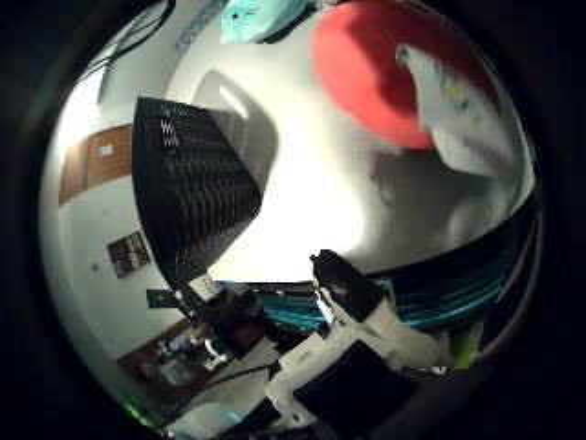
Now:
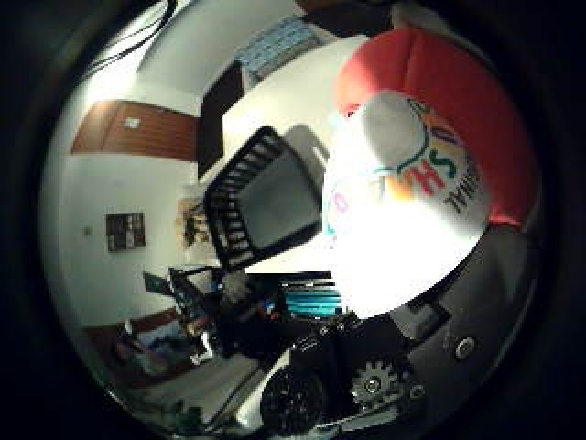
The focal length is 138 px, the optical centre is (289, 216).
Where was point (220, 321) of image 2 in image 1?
[218, 327]
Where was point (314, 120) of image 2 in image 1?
[219, 59]
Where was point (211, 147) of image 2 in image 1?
hidden
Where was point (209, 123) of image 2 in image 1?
hidden
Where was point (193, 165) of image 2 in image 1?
hidden
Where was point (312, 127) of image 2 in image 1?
[218, 68]
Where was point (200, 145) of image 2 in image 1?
hidden
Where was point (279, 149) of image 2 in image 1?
[184, 117]
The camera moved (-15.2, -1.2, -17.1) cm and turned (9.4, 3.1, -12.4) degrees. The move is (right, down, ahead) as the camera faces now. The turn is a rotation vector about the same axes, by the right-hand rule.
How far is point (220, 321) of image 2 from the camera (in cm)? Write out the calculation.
Same point in image 1: (218, 327)
Lens distortion: too large to triangulate
Depth by eye ≈ 63.4 cm
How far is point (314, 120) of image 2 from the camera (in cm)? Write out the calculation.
Same point in image 1: (219, 59)
Lens distortion: too large to triangulate
Depth by eye ≈ 36.0 cm
